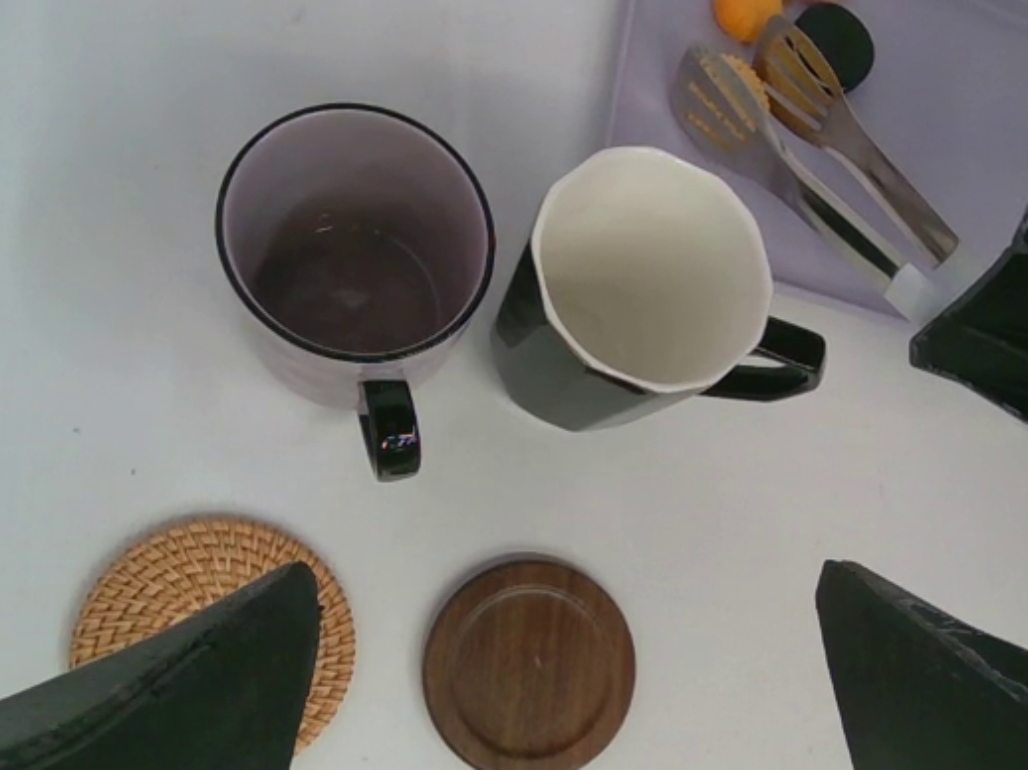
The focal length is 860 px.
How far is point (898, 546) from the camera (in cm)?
41.7
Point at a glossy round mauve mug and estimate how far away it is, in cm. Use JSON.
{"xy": [356, 251], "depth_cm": 35.5}
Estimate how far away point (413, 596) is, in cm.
34.8
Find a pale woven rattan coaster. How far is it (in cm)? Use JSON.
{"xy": [179, 586], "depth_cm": 31.9}
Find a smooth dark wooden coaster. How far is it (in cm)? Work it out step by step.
Location: (530, 667)
Endpoints: (451, 749), (607, 593)
Apparent span = sqrt((607 - 451)^2 + (749 - 593)^2) = 221 px
Actual span ≈ 9.0 cm
Distance = focal length * actual span / apparent span = 860 * 9.0 / 221 = 35.0 cm
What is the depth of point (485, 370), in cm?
37.1
